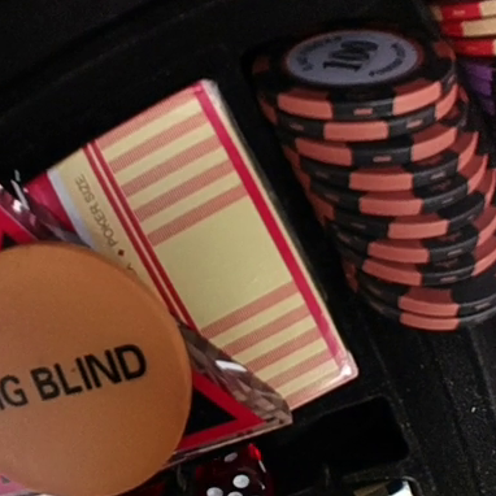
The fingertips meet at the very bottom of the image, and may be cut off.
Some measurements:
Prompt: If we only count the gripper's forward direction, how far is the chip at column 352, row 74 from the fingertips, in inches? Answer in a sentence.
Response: Looking down the gripper's axis, the fingertips are behind the chip at column 352, row 74 by 0.7 in.

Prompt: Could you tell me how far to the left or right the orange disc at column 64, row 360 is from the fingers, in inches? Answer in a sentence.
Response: Relative to the jaws, the side-to-side position of the orange disc at column 64, row 360 is 1.2 in to the left.

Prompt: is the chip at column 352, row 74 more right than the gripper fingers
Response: Yep

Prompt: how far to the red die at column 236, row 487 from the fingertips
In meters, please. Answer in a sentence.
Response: From the fingertips, the distance to the red die at column 236, row 487 comes to 0.005 m.

